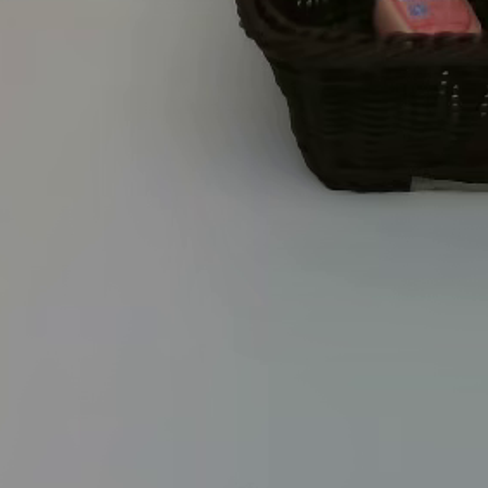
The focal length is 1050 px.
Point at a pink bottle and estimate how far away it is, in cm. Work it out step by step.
Pixel: (410, 4)
Edges: (375, 6), (469, 4)
Size in pixels = √((469 − 375)² + (6 − 4)²) = 94 px
Real size ≈ 5.1 cm
Depth = focal length × real size / size in pixels = 1050 × 5.1 / 94 = 57.0 cm
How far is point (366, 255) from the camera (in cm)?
52.2
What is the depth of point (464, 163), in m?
0.54
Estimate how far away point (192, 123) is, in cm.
57.3
